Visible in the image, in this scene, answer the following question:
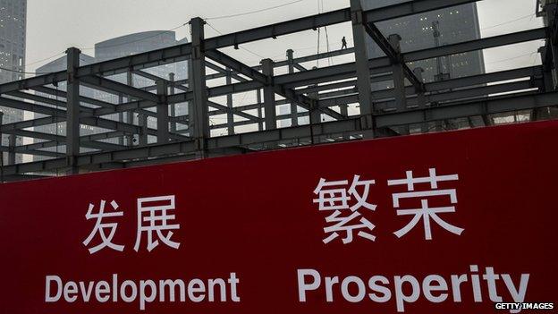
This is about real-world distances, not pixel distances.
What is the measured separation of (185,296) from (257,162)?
1477 millimetres

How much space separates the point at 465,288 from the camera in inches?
129

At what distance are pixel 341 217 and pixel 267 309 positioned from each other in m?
1.08

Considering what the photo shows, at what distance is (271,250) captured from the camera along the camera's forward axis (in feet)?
12.9

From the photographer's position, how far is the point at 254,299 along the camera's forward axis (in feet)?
12.9

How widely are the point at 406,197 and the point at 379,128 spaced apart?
1355 cm

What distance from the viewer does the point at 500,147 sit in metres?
3.31

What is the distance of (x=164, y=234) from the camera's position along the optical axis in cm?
435

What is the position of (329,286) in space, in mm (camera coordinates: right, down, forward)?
(434, 1113, 3680)

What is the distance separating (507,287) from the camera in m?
3.17

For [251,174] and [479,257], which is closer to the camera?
[479,257]

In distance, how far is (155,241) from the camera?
4.38 m

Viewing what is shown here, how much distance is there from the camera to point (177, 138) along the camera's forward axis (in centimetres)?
3462

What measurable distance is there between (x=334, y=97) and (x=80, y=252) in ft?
92.4

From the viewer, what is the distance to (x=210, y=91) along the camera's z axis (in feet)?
93.7

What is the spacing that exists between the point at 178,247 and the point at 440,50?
20623 mm

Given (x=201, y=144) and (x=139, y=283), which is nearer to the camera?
(x=139, y=283)

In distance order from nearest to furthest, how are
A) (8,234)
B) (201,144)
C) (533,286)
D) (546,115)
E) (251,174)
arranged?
(533,286) → (251,174) → (8,234) → (201,144) → (546,115)

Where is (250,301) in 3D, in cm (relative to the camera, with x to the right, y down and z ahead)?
(-26, 132, 394)

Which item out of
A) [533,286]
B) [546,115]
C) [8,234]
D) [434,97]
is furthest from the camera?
[434,97]

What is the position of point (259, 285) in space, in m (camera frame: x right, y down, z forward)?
(-0.18, 1.19, 3.94)

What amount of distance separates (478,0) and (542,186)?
651 inches

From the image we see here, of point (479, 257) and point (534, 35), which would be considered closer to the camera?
point (479, 257)
